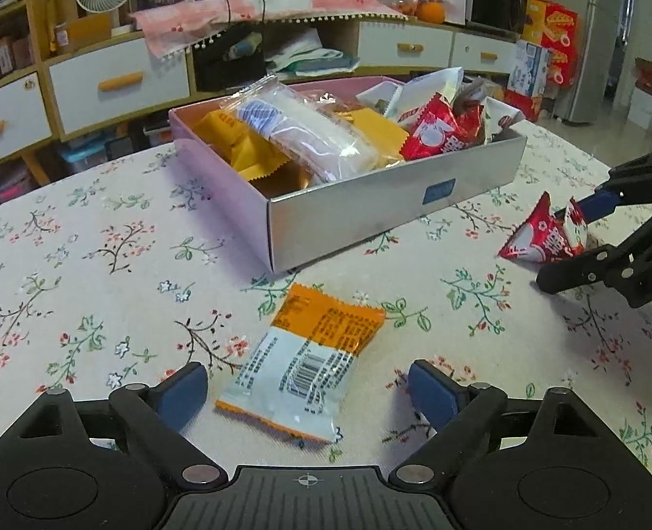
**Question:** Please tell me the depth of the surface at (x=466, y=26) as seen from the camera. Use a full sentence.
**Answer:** The surface at (x=466, y=26) has a depth from the camera of 116.6cm.

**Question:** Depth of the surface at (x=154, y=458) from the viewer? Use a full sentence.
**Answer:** The distance between the lens and the surface at (x=154, y=458) is 6.2cm.

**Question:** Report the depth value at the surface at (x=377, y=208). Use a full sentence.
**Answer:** From where the picture was taken, the surface at (x=377, y=208) is about 20.5cm away.

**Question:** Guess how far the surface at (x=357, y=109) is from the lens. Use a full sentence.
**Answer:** The camera is separated from the surface at (x=357, y=109) by 28.2cm.

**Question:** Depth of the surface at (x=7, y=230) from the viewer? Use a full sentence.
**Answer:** The picture puts the surface at (x=7, y=230) at a depth of 22.3cm.

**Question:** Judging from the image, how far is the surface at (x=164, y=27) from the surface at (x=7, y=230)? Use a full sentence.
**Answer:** The real-world distance between the surface at (x=164, y=27) and the surface at (x=7, y=230) is approximately 74.5cm.

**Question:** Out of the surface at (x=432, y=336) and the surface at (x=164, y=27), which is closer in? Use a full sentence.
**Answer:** Out of the surface at (x=432, y=336) and the surface at (x=164, y=27), closest to the camera is the surface at (x=432, y=336).

